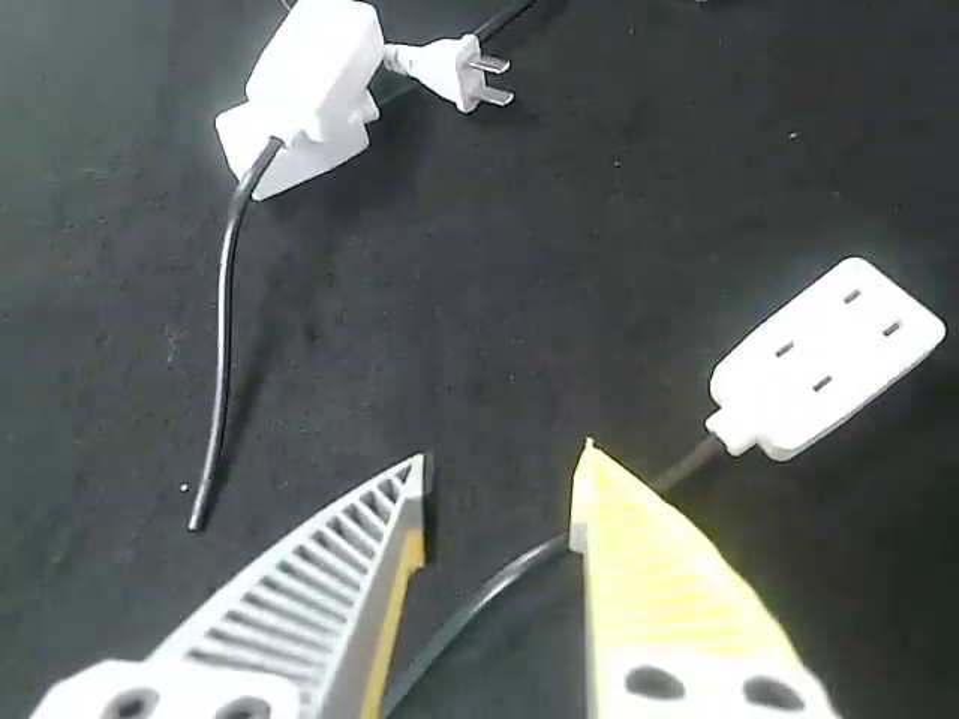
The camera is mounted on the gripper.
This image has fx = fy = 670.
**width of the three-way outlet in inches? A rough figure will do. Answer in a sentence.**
The width of the three-way outlet is 1 in.

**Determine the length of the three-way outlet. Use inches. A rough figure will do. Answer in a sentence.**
At full length, the three-way outlet measures close to 2 in.

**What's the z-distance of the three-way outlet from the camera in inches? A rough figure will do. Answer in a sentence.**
Along the camera's viewing axis, the three-way outlet is 6 in out.

